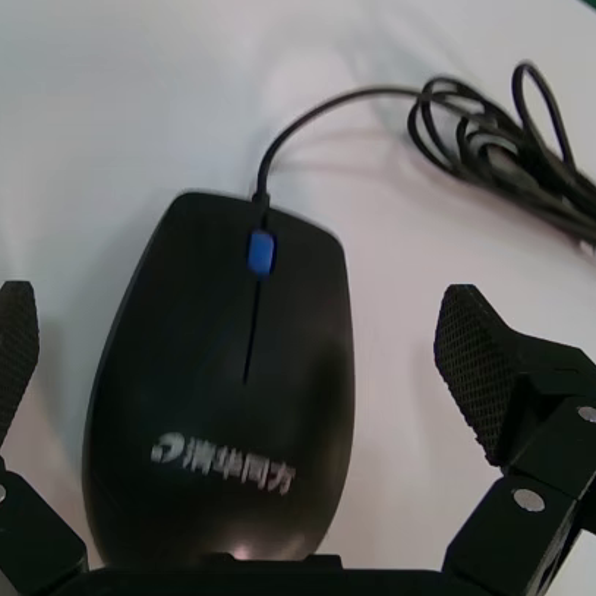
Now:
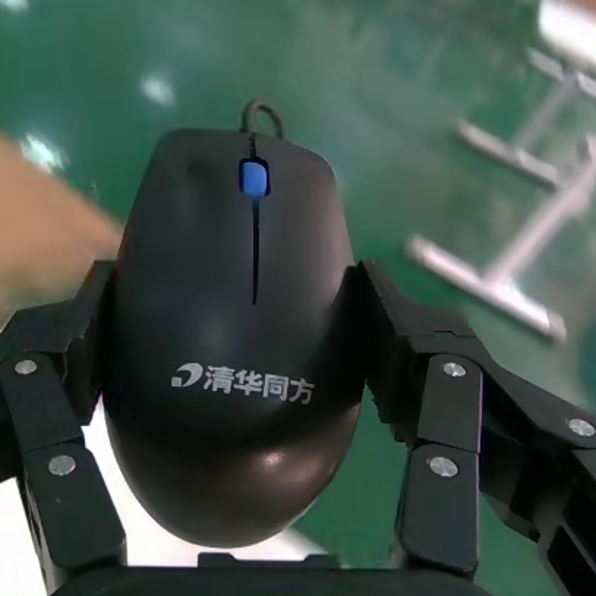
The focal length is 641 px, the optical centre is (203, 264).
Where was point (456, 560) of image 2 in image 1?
on the gripper
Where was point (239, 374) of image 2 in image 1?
moved
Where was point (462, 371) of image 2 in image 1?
on the gripper
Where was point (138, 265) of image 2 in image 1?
moved
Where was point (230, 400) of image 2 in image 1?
moved
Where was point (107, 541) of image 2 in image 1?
on the gripper
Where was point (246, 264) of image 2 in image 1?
moved
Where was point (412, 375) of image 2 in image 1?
on the gripper
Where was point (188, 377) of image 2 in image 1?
moved
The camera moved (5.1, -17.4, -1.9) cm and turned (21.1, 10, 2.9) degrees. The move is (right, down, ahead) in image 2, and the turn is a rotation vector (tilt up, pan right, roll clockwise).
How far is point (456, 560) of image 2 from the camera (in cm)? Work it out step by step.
Same point in image 1: it moves with the camera, so can't triangulate
Depth by eye ≈ 7.5 cm
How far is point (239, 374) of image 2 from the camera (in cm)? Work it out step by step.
Same point in image 1: it moved, so can't triangulate
Depth by eye ≈ 12.5 cm
